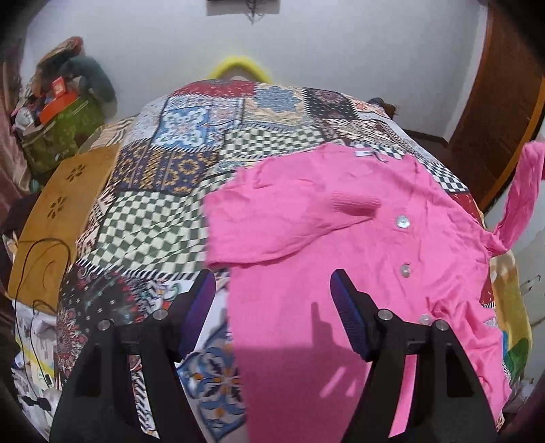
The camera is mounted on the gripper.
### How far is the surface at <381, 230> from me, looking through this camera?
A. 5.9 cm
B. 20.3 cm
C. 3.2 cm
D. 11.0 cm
B

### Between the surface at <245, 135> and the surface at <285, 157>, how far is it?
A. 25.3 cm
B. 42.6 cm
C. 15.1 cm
C

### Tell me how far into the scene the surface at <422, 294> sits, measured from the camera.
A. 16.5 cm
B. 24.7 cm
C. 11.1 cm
A

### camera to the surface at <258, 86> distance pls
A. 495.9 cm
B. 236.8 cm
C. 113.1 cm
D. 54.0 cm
D

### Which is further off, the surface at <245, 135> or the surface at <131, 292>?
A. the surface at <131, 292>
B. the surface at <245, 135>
B

